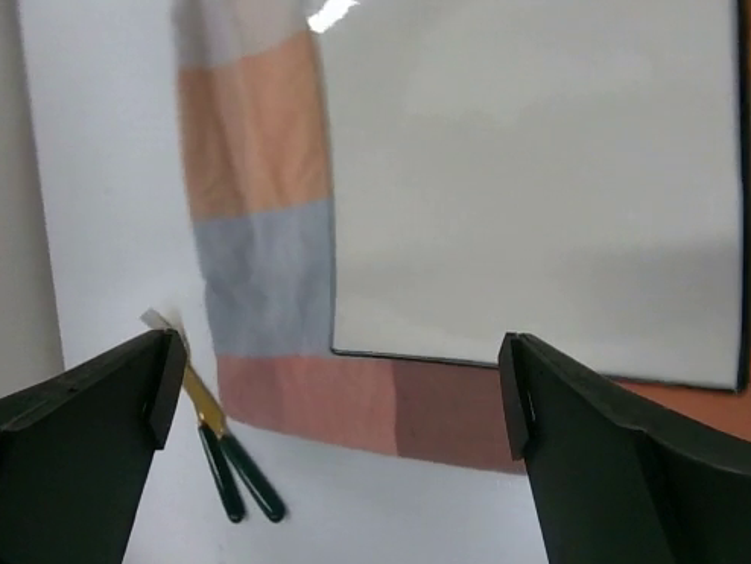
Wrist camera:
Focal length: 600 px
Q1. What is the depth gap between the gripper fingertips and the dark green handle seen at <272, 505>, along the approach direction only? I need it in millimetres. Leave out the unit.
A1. 71

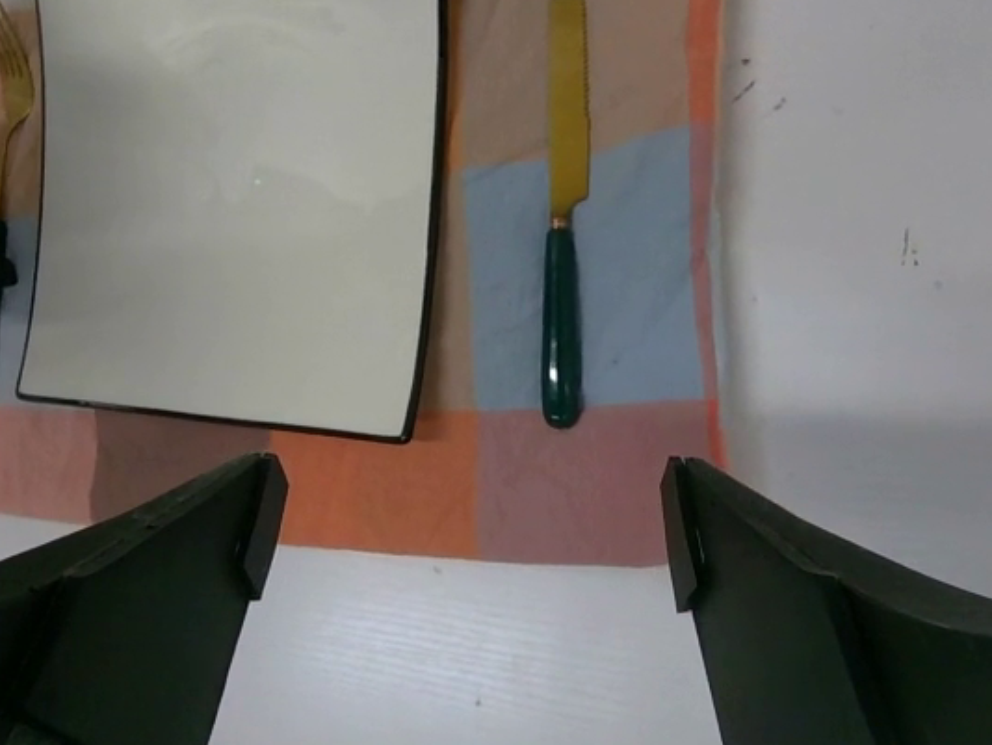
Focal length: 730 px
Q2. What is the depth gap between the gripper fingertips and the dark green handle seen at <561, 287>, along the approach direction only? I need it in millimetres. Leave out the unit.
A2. 136

